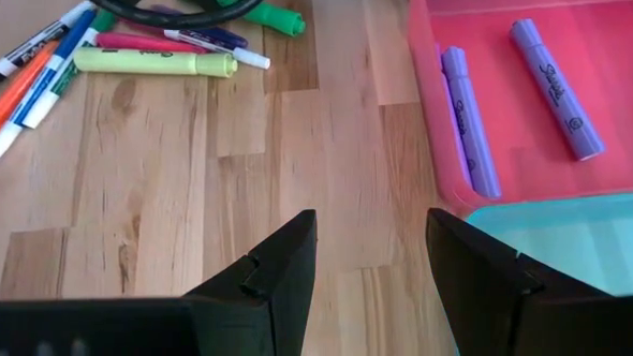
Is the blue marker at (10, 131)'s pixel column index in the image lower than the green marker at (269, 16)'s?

Yes.

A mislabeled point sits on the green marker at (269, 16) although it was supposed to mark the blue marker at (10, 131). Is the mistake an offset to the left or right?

Right.

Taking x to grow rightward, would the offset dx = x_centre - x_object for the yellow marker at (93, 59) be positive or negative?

Positive.

